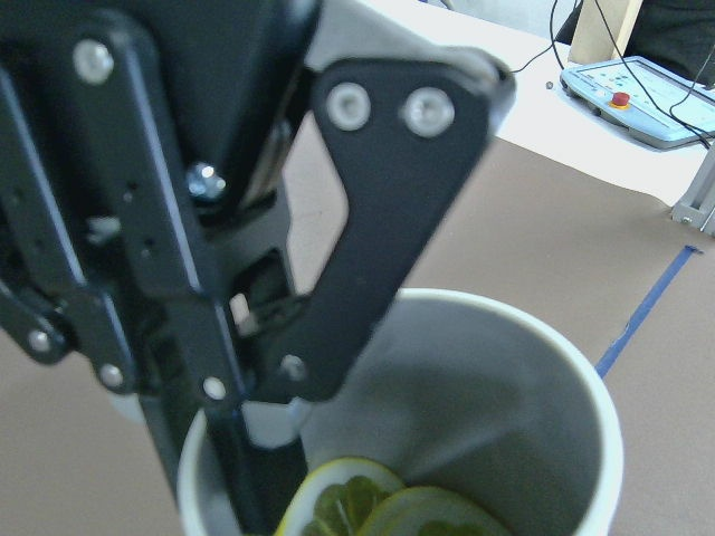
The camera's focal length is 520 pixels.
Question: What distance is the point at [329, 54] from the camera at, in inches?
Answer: 3.1 inches

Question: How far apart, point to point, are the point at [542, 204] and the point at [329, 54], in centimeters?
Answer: 56.1 centimeters

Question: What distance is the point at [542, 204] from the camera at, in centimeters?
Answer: 59.6 centimeters

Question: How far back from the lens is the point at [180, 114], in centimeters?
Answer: 8.5 centimeters

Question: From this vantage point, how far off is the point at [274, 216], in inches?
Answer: 4.5 inches

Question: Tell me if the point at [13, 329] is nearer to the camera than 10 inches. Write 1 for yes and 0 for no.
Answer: 1

